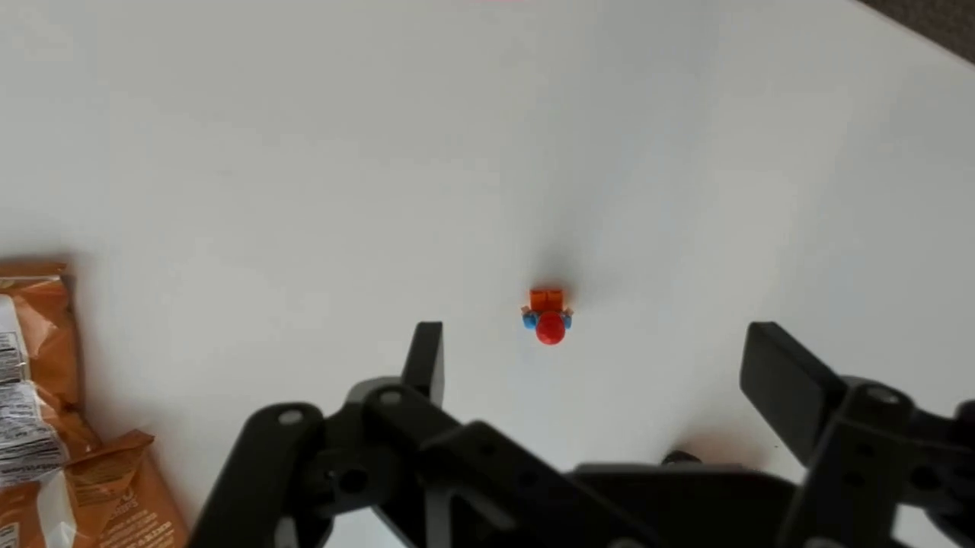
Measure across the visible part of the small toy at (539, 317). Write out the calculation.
Real size ≈ 2.1 cm
Edges: (522, 317), (571, 317)
Apparent size = 571 - 522 = 49 px
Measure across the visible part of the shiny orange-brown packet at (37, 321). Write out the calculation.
Real size ≈ 6.1 cm
Edges: (33, 262), (43, 389)
Apparent size = √((43 - 33)² + (389 - 262)²) = 127 px
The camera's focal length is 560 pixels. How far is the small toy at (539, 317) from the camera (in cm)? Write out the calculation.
Depth = focal length · real size / apparent size = 560 · 2.1 / 49 = 24.0 cm
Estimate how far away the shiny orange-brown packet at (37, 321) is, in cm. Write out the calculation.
Depth = focal length · real size / apparent size = 560 · 6.1 / 127 = 26.9 cm
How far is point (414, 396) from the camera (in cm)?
11.6
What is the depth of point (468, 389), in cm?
28.3
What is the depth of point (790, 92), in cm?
23.6
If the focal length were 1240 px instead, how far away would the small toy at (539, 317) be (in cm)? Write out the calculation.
Depth = focal length · real size / apparent size = 1240 · 2.1 / 49 = 53.1 cm
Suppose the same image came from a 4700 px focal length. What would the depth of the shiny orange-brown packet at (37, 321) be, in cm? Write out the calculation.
Depth = focal length · real size / apparent size = 4700 · 6.1 / 127 = 225.7 cm
